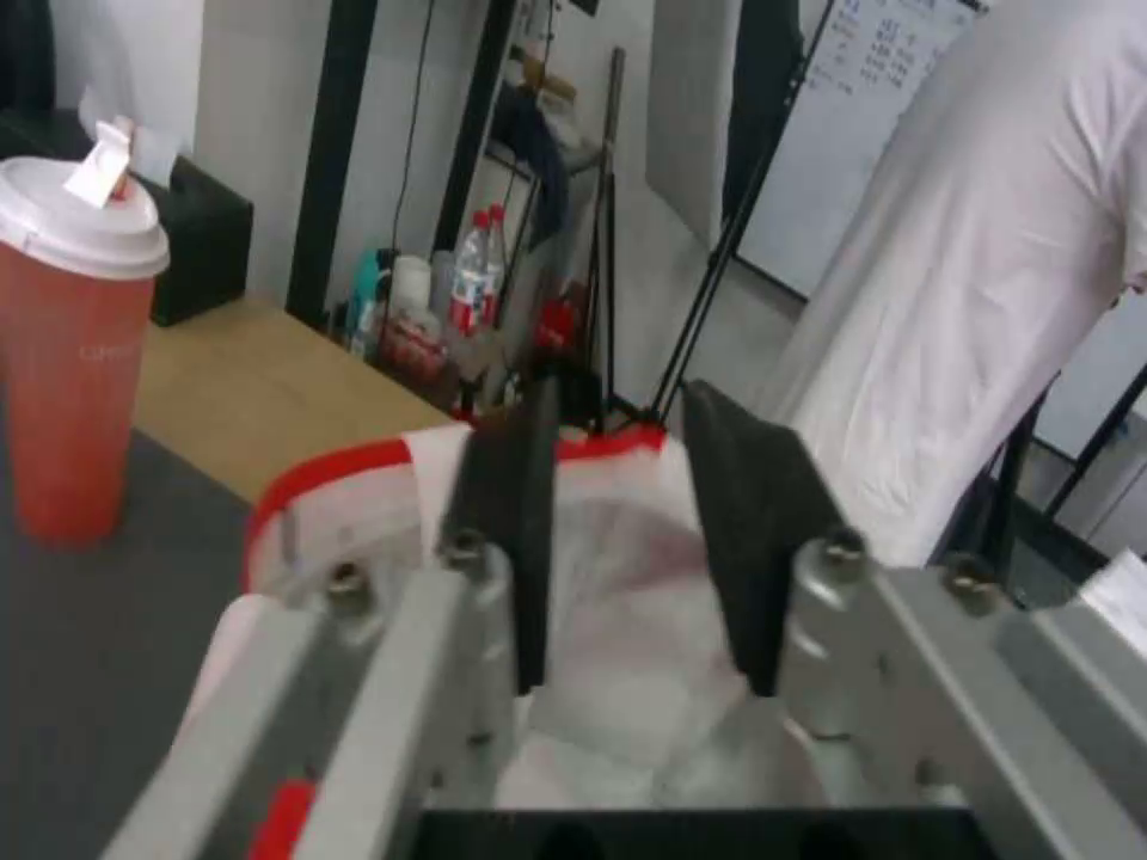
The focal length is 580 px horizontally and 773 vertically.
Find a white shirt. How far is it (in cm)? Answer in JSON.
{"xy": [998, 234], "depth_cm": 66.0}
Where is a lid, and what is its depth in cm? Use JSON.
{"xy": [114, 243], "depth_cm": 35.4}
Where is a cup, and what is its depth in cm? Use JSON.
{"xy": [81, 264], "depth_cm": 34.0}
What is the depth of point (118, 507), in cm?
45.0
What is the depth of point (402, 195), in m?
1.13
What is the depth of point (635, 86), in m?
2.52
